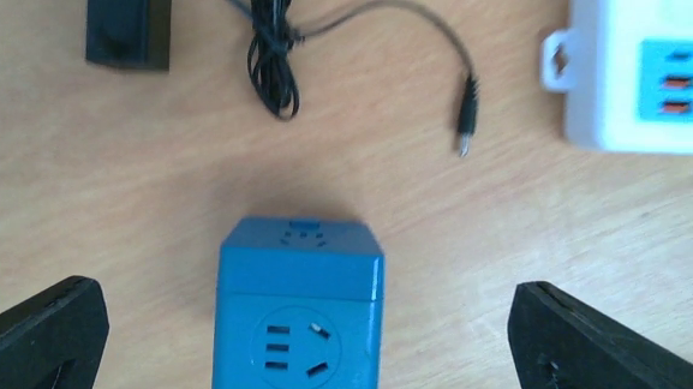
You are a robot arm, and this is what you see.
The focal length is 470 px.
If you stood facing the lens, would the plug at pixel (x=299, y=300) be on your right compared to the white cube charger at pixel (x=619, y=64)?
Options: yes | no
yes
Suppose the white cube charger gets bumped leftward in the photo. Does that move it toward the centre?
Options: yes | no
yes
